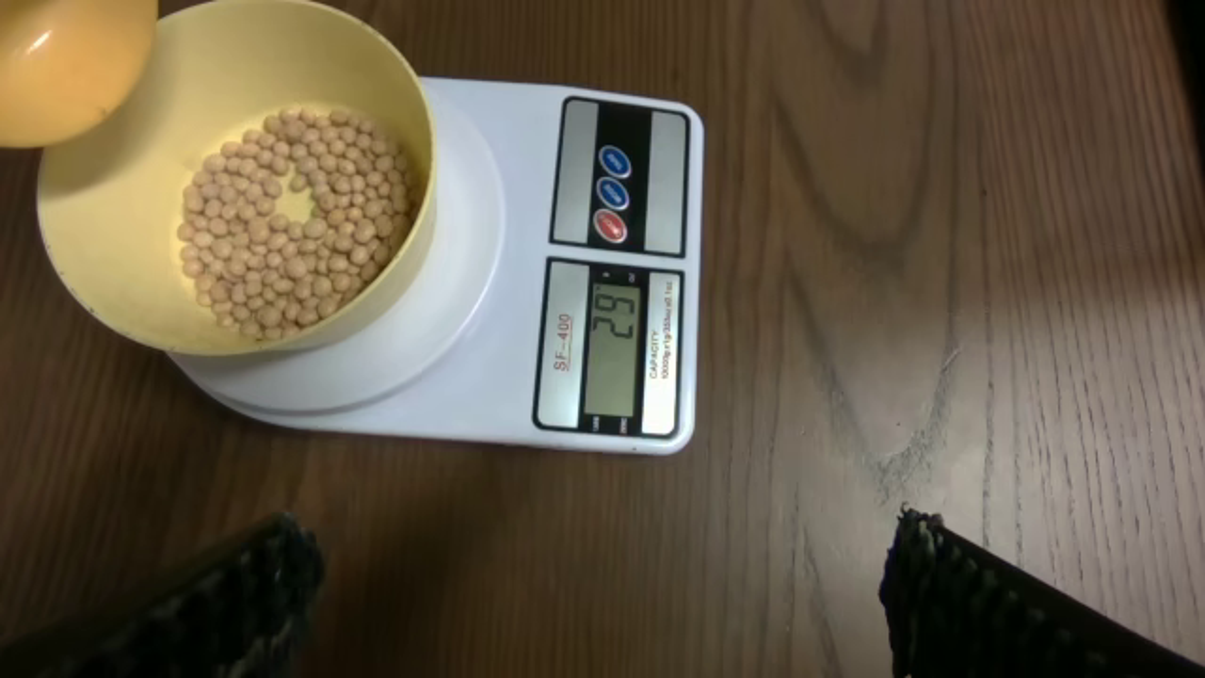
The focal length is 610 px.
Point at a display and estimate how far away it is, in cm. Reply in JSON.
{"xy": [612, 345], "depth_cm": 24.0}
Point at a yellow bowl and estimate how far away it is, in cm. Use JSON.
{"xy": [253, 57], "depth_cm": 21.4}
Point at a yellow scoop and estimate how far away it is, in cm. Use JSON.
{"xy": [72, 40], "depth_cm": 15.8}
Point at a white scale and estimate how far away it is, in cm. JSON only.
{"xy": [530, 349], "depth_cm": 23.6}
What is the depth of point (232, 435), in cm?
25.0
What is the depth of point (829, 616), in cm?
23.3
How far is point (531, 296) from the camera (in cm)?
24.1
